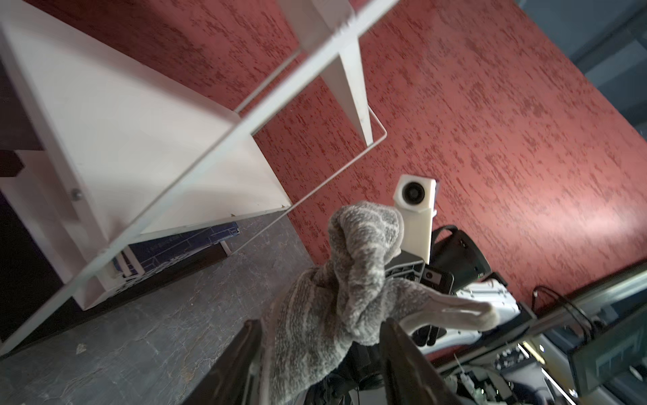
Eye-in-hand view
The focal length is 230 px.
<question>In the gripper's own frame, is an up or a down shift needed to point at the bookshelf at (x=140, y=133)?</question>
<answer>You'd move up.</answer>
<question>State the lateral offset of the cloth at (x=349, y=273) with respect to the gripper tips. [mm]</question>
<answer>Approximately 17 millimetres to the right.</answer>
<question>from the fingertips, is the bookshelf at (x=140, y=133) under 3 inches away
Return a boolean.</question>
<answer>False</answer>
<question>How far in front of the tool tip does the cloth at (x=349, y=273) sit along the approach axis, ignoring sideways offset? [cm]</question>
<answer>I'd say 3.9 centimetres.</answer>
